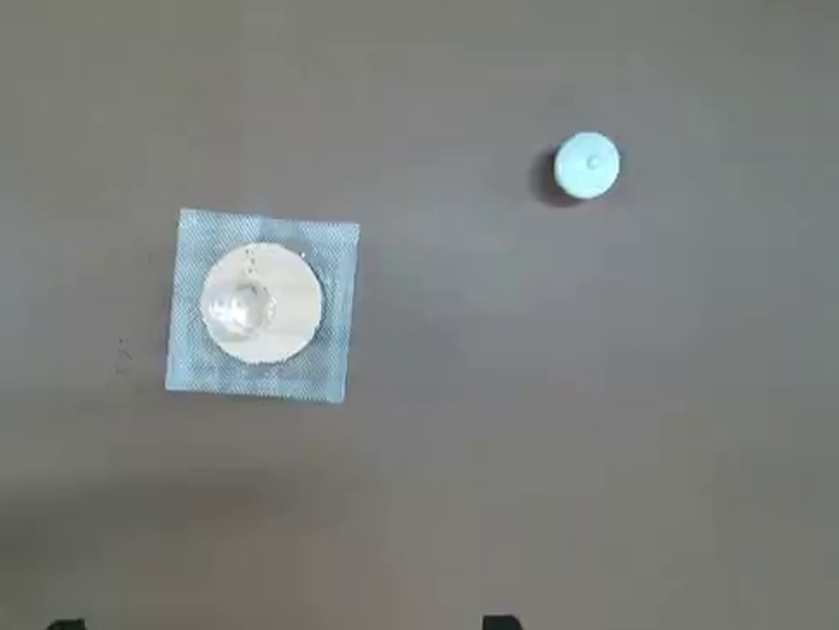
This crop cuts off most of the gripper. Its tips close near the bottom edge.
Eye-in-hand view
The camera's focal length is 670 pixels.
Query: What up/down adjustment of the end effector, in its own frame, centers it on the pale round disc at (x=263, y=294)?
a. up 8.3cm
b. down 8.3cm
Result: a
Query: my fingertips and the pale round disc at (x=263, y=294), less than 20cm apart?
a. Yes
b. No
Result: b
